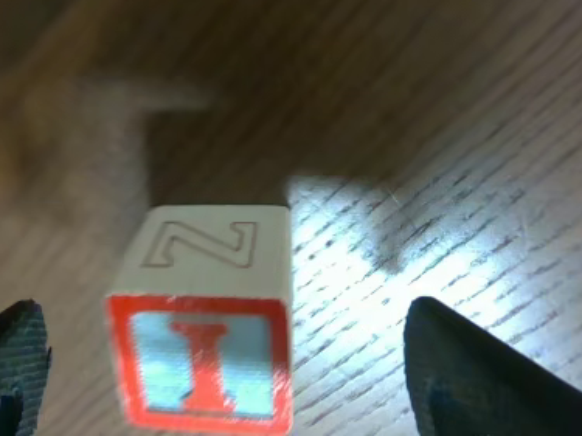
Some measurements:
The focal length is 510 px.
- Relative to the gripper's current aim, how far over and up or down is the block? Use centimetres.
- 0.3 cm to the left / 1.8 cm up
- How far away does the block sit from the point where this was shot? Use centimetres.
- 7.9 cm
